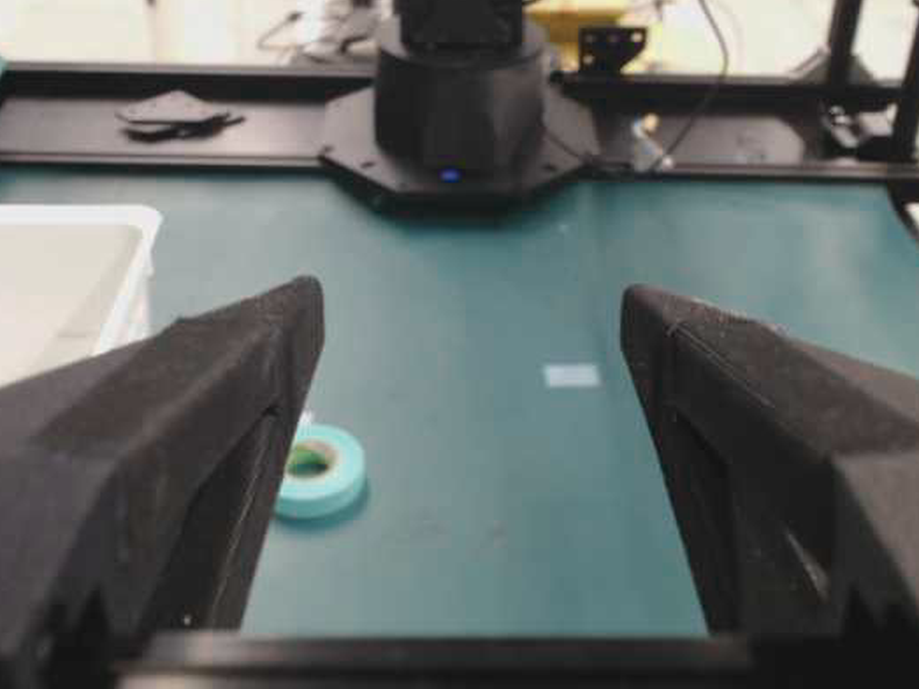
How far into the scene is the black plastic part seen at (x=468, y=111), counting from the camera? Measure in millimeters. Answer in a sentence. Its depth is about 764 millimeters.
